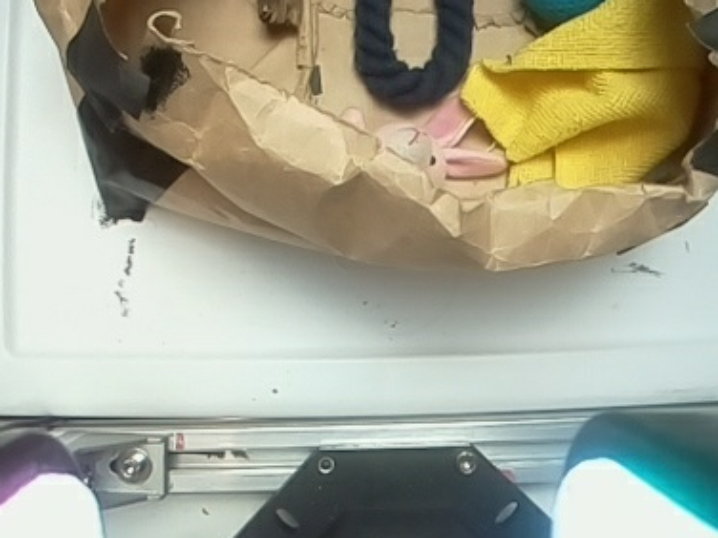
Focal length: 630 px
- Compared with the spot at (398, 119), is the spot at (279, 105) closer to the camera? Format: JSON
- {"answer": true}
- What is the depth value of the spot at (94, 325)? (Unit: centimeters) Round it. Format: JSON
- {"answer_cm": 28}
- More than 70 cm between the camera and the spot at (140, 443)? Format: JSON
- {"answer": false}
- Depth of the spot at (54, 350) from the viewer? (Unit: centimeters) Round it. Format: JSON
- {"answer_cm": 28}
